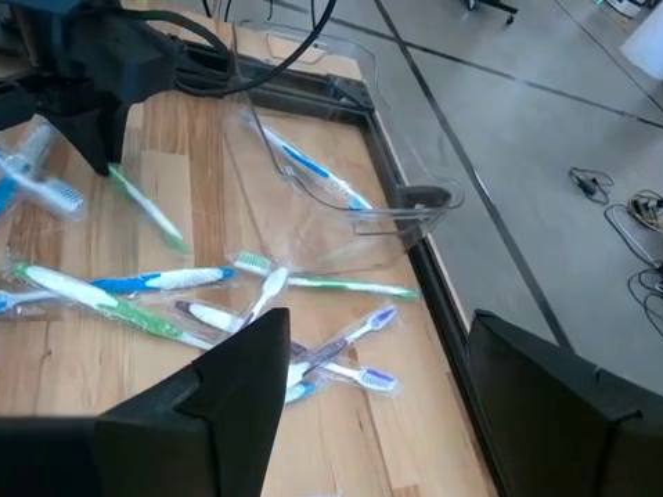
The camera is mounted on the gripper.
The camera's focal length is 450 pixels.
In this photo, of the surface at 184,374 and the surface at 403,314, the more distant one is the surface at 403,314.
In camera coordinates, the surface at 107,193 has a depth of 385 mm.
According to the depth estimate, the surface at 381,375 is 371 mm from the camera.
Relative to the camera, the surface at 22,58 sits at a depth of 435 mm.
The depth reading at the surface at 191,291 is 358 mm.
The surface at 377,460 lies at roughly 336 mm from the camera.
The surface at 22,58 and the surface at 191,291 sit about 297 mm from each other.
